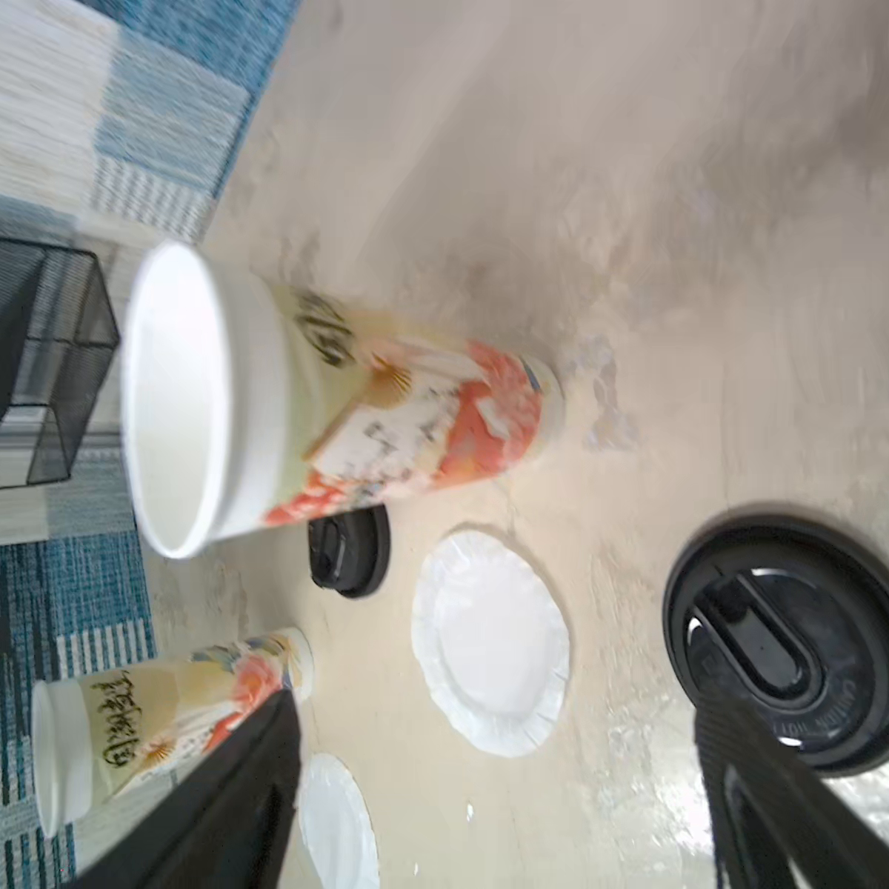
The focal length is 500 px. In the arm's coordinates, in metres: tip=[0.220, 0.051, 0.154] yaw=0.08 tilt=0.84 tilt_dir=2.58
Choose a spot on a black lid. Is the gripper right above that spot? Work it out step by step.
Black lid: pixel (796, 642)
Where the gripper would land: (730, 583)
Offset right in the picture ≈ 0.022 m
Offset up in the picture ≈ -0.016 m
Picture right, in the arm's axes = (cos(yaw), sin(yaw)) = (cos(0.08), sin(0.08)) = (0.997, 0.080)
Picture up, in the arm's axes = (-sin(yaw), cos(yaw)) = (-0.080, 0.997)
Move = offset right * picture right + offset up * picture up = 0.022 * (0.997, 0.080) + (-0.016) * (-0.080, 0.997) = (0.023, -0.014) m
Target = tip + move = (0.220, 0.051) + (0.023, -0.014) = (0.243, 0.037) m
Distance to move = sqrt(0.023^2 + (-0.014)^2) = 0.027 m
Lined up (within 0.02 m)? 0.027 >= 0.02, so no
